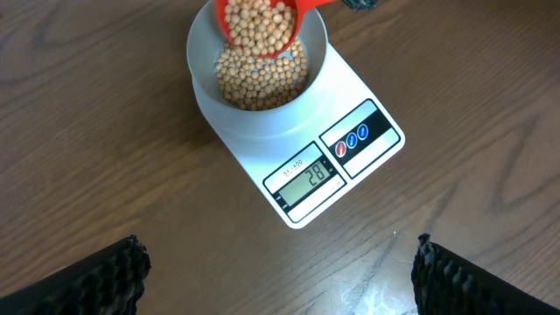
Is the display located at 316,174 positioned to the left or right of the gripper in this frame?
Right.
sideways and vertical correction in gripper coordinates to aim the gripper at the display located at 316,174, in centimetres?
3.4 centimetres right; 6.8 centimetres down.
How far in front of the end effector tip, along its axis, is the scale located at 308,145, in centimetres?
19.2 centimetres.
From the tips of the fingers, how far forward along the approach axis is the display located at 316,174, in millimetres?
179 millimetres.
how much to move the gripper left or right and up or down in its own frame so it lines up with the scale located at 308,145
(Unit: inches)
1.0 inches right; 1.7 inches down.
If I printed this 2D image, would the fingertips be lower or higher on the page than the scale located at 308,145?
Lower.
